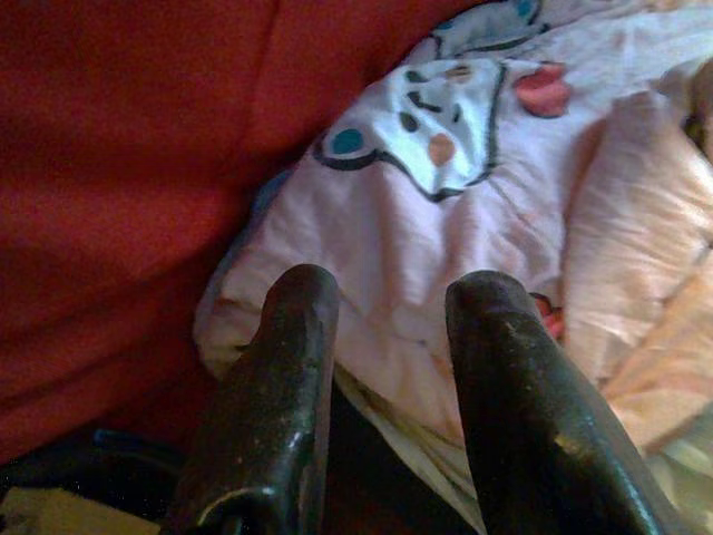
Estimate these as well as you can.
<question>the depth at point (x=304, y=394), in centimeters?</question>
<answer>6</answer>
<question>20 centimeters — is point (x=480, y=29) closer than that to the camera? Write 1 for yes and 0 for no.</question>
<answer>0</answer>
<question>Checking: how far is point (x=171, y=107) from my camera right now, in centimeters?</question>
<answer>21</answer>
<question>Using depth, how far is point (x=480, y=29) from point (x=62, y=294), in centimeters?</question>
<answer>54</answer>
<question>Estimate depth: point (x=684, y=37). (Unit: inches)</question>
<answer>20</answer>
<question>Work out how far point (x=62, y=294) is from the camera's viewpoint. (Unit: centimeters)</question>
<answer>25</answer>
